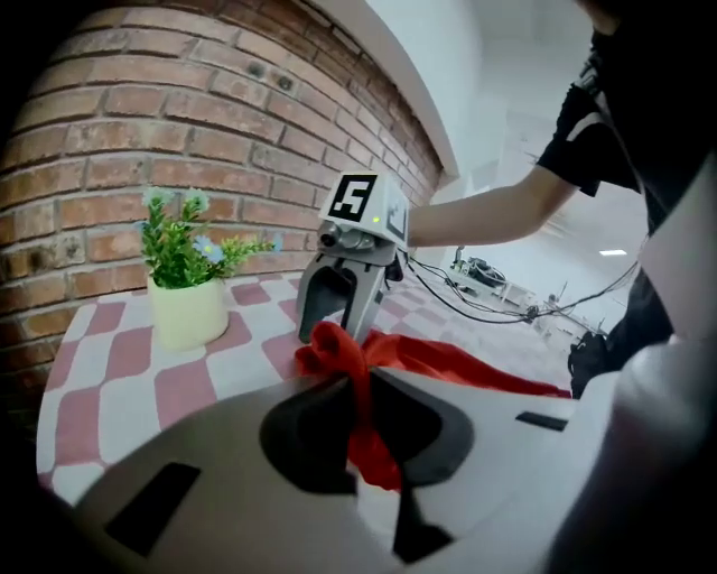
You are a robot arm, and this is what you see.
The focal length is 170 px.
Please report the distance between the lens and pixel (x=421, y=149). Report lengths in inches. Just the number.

26.4

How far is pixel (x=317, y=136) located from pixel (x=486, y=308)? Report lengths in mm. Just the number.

885

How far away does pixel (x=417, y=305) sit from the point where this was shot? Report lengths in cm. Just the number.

47.6

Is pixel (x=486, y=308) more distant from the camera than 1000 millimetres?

No

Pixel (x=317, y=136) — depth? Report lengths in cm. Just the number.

32.5

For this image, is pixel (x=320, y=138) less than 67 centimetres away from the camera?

Yes

